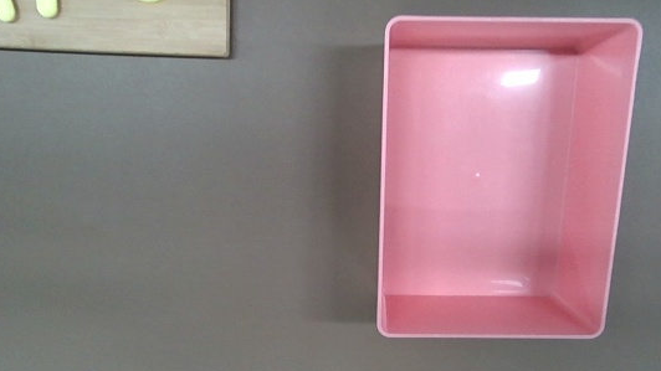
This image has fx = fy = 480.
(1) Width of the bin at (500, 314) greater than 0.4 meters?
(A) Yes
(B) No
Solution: (B) No
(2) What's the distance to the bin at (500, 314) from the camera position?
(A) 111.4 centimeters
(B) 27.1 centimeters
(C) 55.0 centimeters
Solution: (C) 55.0 centimeters
